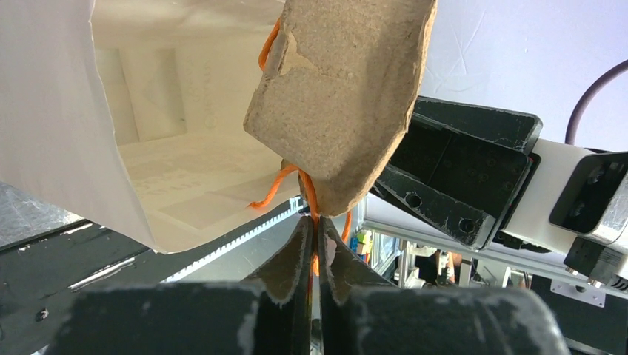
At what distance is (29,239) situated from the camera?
1.044 ft

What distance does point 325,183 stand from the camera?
111 millimetres

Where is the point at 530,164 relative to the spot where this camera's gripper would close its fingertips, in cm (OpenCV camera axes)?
(12.4, -2.7, 3.4)

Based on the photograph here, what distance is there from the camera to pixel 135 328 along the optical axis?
31mm

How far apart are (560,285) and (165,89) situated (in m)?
0.972

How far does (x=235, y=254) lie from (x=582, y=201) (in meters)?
0.498

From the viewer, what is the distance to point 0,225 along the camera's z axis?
0.965 ft

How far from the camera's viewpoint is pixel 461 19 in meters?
0.718

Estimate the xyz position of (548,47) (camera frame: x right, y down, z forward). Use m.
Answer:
(0.471, -0.269, 0.651)

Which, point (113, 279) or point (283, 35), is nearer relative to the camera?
point (283, 35)

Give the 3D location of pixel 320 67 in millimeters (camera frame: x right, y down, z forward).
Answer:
(0, -36, 105)

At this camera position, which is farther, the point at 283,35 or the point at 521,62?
the point at 521,62

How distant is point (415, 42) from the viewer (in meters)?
0.093

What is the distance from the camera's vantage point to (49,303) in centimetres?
33.1

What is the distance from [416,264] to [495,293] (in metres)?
1.670

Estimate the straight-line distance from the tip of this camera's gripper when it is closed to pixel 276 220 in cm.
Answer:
50.2

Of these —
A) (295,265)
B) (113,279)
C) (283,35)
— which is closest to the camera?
(295,265)

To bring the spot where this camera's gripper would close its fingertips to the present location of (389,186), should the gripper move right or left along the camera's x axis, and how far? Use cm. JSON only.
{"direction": "right", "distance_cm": 4.6}

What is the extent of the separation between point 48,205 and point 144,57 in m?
0.191

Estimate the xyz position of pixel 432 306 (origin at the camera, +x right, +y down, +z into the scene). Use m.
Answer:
(0.011, 0.013, 0.032)

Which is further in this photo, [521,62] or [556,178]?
[521,62]

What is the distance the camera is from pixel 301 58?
107mm

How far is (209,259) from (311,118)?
1.514 feet

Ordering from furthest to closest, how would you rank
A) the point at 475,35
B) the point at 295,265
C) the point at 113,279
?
the point at 475,35
the point at 113,279
the point at 295,265

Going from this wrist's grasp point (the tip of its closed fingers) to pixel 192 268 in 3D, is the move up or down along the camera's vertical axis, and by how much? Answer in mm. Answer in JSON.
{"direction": "down", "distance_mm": 117}

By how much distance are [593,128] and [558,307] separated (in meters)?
0.468

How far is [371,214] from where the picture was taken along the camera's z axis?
980 millimetres
